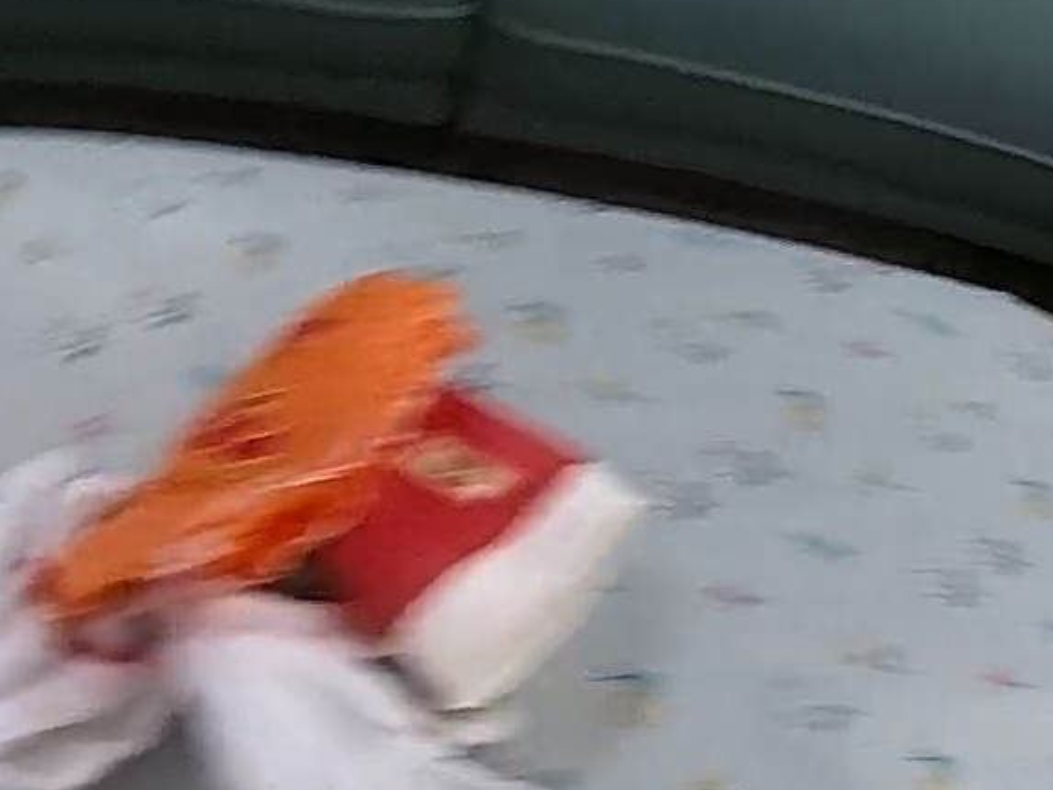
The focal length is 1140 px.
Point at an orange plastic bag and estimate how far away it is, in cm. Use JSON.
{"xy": [282, 463], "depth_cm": 25.7}
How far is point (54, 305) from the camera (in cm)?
34.3
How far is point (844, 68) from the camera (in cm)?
72.9
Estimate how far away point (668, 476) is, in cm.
35.4
